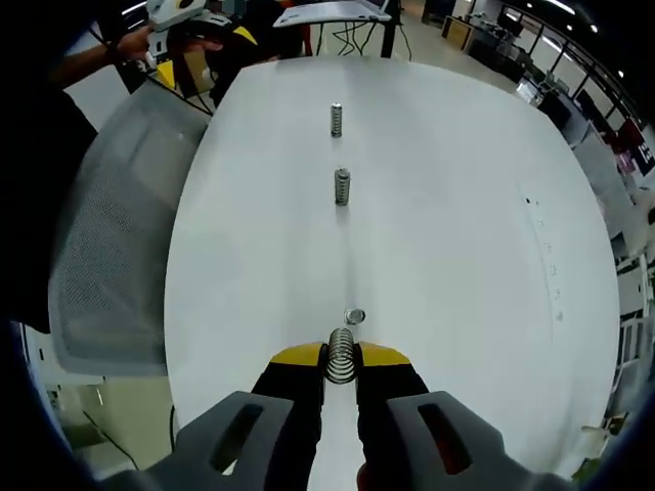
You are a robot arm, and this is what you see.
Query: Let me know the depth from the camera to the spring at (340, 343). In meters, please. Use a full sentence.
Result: Seen from the camera, the spring at (340, 343) lies at a depth of 0.12 meters.
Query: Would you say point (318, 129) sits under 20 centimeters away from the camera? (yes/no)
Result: no
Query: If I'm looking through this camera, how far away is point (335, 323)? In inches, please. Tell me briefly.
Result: The distance between the lens and point (335, 323) is 8 inches.
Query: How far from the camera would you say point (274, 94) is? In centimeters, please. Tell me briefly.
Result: Measured from the camera, point (274, 94) is 34 centimeters away.
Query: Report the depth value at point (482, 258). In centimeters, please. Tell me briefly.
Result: Point (482, 258) sits 24 centimeters from the camera.
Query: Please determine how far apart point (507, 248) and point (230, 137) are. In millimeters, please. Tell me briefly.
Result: The 3D distance between point (507, 248) and point (230, 137) comes to 464 millimeters.
